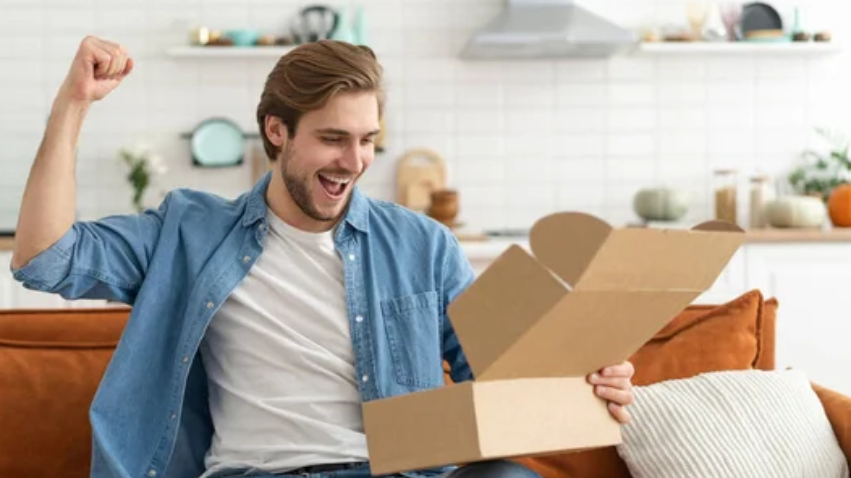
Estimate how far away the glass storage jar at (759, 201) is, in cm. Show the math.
Edges: (761, 174), (760, 228)
Real size ≈ 22.1 cm
Apparent size = √((761 − 760)² + (228 − 174)²) = 54 px
Focal length ≈ 1280 px
Depth = focal length × real size / apparent size = 1280 × 22.1 / 54 = 523.9 cm
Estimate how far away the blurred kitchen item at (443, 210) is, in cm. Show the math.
Edges: (450, 188), (450, 228)
Real size ≈ 16.2 cm
Apparent size = 228 − 188 = 40 px
Depth = focal length × real size / apparent size = 1280 × 16.2 / 40 = 518.4 cm
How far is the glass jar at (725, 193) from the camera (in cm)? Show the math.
Edges: (725, 168), (725, 221)
Real size ≈ 22.1 cm
Apparent size = 221 − 168 = 53 px
Depth = focal length × real size / apparent size = 1280 × 22.1 / 53 = 533.7 cm
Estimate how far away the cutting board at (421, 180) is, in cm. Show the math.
Edges: (421, 148), (421, 212)
Real size ≈ 27.7 cm
Apparent size = 212 − 148 = 64 px
Depth = focal length × real size / apparent size = 1280 × 27.7 / 64 = 554.0 cm
